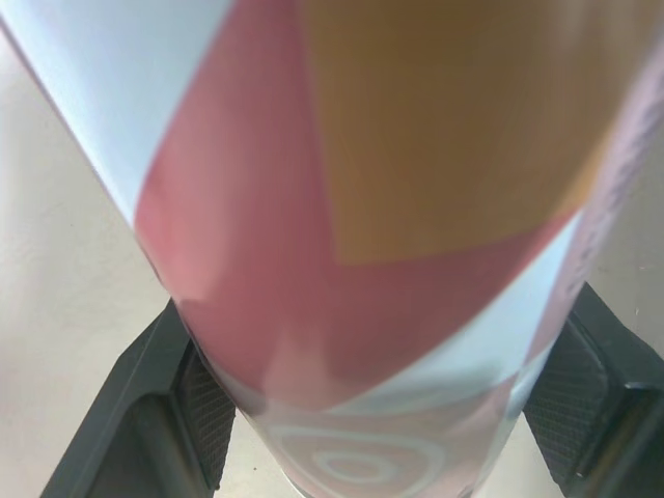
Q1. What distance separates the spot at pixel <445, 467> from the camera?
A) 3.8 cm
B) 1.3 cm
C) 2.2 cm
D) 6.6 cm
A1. D) 6.6 cm

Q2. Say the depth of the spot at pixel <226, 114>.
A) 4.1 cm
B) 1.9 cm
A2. A) 4.1 cm

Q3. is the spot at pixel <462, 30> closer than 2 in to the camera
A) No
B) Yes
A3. B) Yes

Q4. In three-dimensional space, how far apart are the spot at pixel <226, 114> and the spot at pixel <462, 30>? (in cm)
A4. 2.3 cm

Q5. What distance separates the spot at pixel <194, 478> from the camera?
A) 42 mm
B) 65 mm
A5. B) 65 mm

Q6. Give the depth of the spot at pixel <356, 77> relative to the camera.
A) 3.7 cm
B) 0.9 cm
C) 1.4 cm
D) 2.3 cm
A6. A) 3.7 cm

